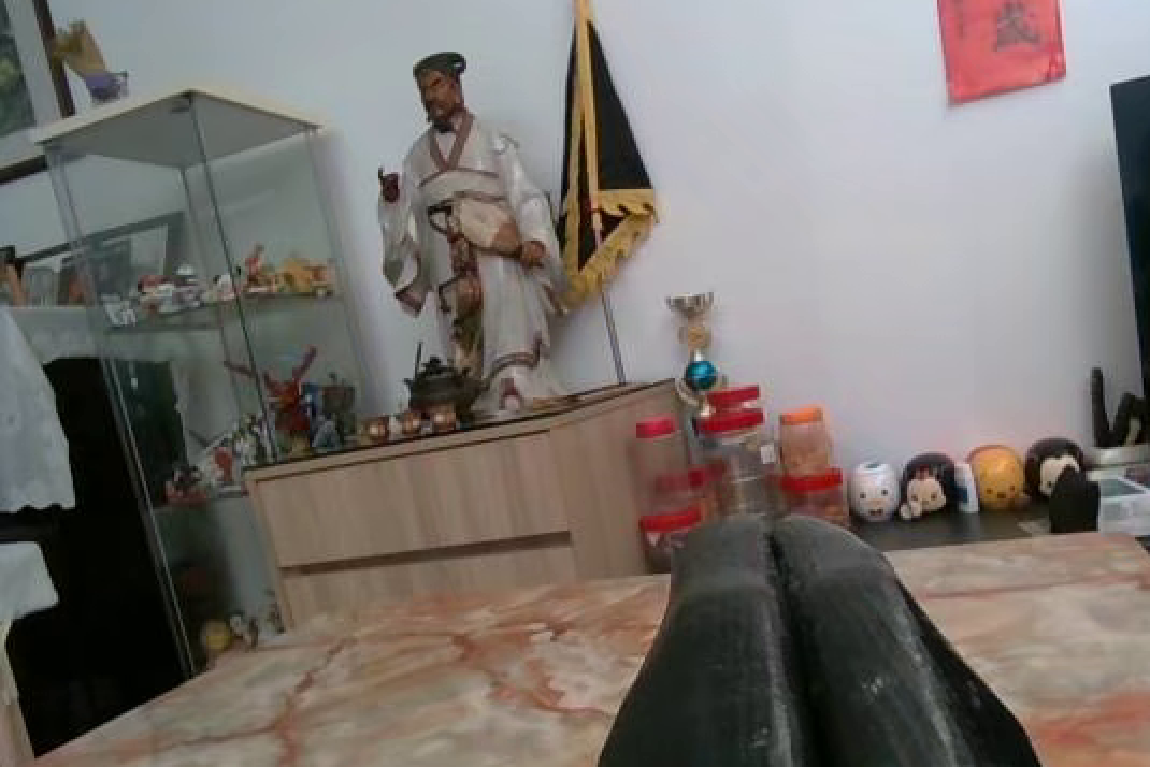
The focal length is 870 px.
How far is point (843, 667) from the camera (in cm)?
6.8
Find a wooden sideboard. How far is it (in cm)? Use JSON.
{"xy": [450, 508], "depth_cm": 130.1}
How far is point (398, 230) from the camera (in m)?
1.566
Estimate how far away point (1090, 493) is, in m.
1.226
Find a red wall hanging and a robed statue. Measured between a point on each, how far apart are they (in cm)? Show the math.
Red wall hanging: pixel (996, 18), depth ≈ 150.7 cm
Robed statue: pixel (478, 230), depth ≈ 153.4 cm
Offset in the image plane ≈ 97.2 cm
Depth offset = 153.4 − 150.7 = 2.7 cm
Total distance = √(offset in the image plane² + depth offset²) = √(97.2² + 2.7²) = 97.2 cm
